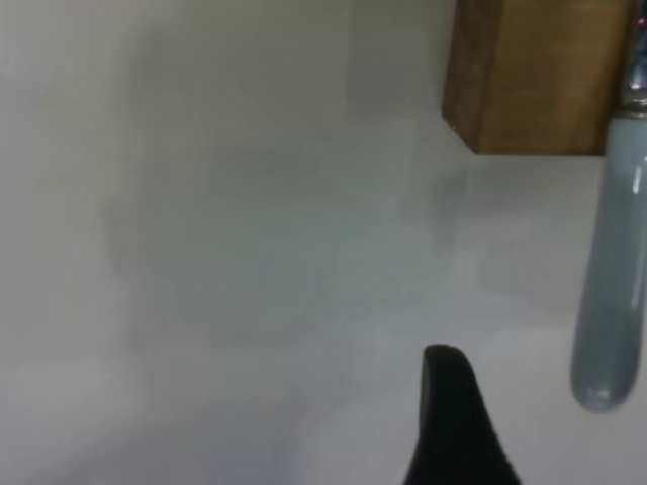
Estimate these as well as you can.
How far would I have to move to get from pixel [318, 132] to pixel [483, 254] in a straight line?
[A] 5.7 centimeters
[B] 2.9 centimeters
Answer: A
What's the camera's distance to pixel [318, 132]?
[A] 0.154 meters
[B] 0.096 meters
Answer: A
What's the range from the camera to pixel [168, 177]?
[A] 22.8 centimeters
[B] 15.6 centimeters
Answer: B
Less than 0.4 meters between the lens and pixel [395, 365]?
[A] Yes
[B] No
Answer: A
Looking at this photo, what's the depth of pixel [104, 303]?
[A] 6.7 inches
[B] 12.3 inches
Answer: A
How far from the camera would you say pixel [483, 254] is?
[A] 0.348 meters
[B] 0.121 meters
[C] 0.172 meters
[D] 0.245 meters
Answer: C
